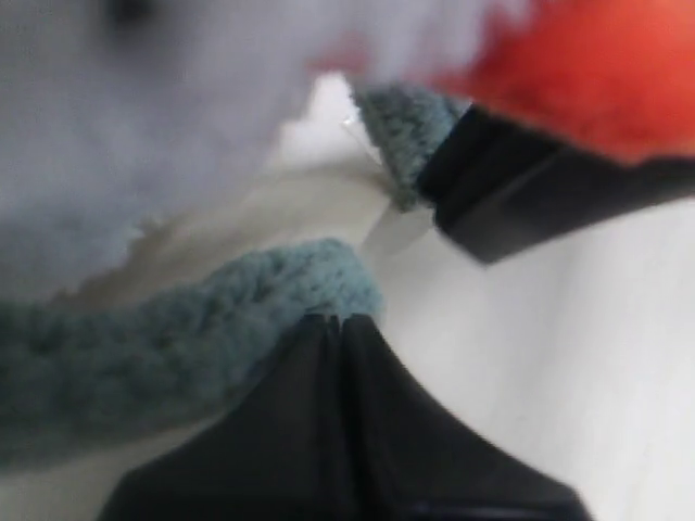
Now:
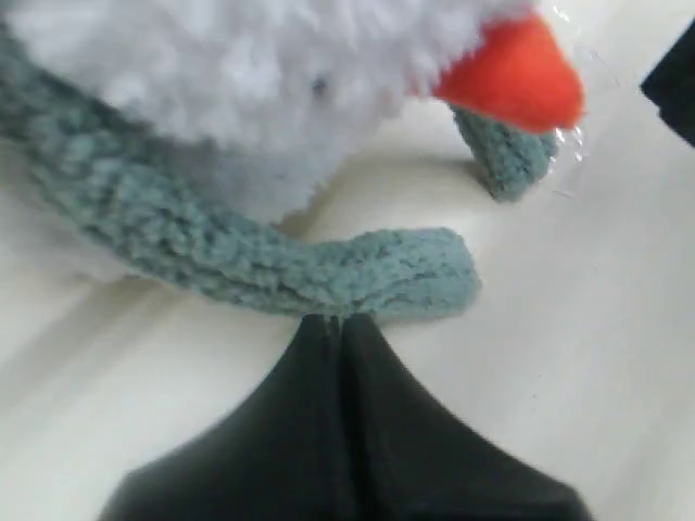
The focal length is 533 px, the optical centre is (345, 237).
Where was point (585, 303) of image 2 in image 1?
[508, 347]
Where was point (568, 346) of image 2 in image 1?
[496, 406]
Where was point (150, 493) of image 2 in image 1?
on the gripper
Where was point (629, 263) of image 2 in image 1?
[547, 292]
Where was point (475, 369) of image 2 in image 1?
hidden
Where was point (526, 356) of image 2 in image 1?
hidden
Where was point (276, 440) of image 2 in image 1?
on the gripper
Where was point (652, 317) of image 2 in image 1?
[576, 356]
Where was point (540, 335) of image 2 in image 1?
[463, 397]
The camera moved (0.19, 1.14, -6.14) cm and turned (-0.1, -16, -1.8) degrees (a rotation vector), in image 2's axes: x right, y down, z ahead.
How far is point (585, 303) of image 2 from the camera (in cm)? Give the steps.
Same point in image 1: (508, 347)
Lens distortion: small
Corrected for the turn = (508, 347) rotated by (0.1, 16, 1.8) degrees = (687, 370)
Disparity in x = 687 − 585 = 102 px
Pixels from centre = 687 − 345 = 342 px
Depth = (focal length × move right − pixels from centre × move ahead) ÷ disparity = (533 × 0.19 − 342 × (-6.14)) ÷ 102 = (101.27 − (-2099.88)) ÷ 102 = 2201.15 ÷ 102 = 21.6 cm
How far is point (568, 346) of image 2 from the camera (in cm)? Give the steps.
Same point in image 1: (496, 406)
Lens distortion: small
Corrected for the turn = (496, 406) rotated by (0.1, 16, 1.8) degrees = (669, 435)
Disparity in x = 669 − 568 = 101 px
Pixels from centre = 669 − 345 = 324 px
Depth = (focal length × move right − pixels from centre × move ahead) ÷ disparity = (533 × 0.19 − 324 × (-6.14)) ÷ 101 = (101.27 − (-1989.36)) ÷ 101 = 2090.63 ÷ 101 = 20.7 cm
